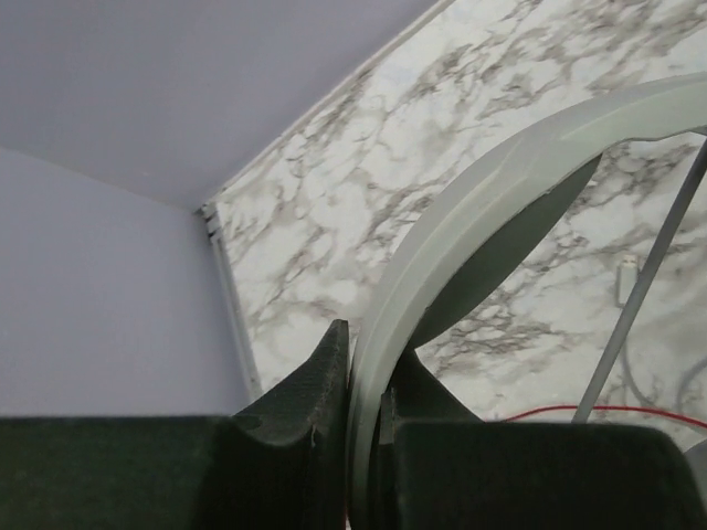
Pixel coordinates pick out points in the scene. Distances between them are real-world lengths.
Query: Let me check the distance from point (88, 261) to point (78, 124). A rough figure will do.
Result: Roughly 0.17 m
Query: Estimate the depth separation of point (492, 63) relative to point (500, 156). A rough figure will do.
Result: Roughly 0.44 m
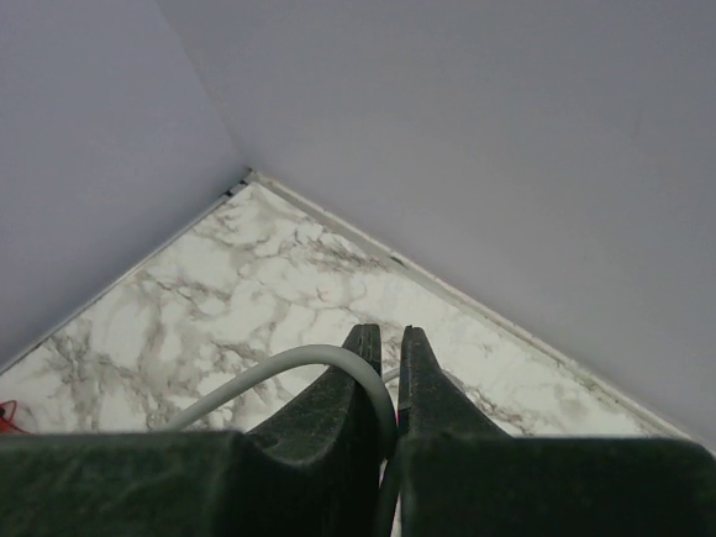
Query: Let me check the distance from point (514, 190) to point (274, 298). A rough figure will do.
Result: Roughly 0.38 m
Query: Estimate the depth separation of point (21, 90) relative to point (641, 487). A rough figure will do.
Result: Roughly 0.65 m
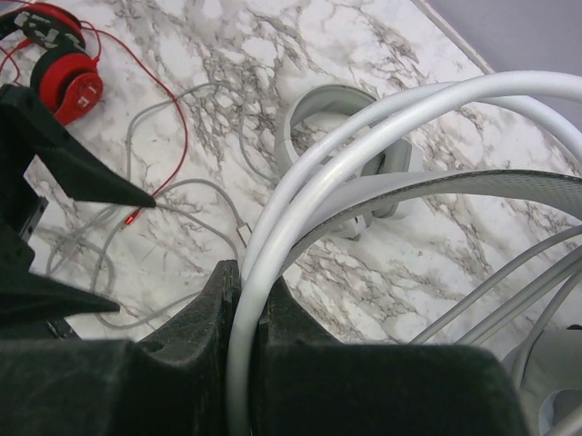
Query: Let me check the distance from point (202, 332) to point (107, 266). A rough figure will do.
Result: Roughly 0.49 m
Query: Estimate the depth separation of point (439, 262) relative to point (202, 332). A rough figure will do.
Result: Roughly 0.50 m
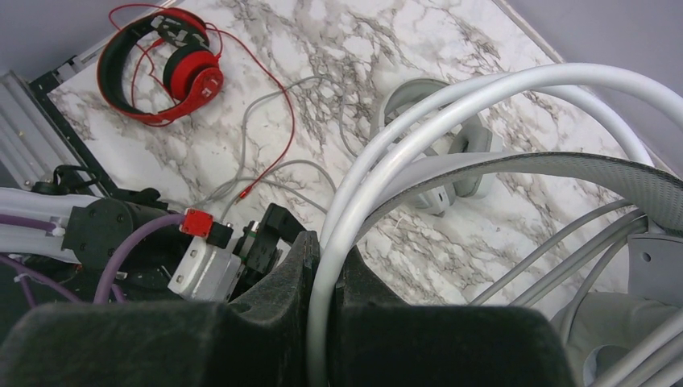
Query: Let me check the distance from point (523, 277) to point (453, 134). A rough figure will do.
Result: Roughly 0.26 m
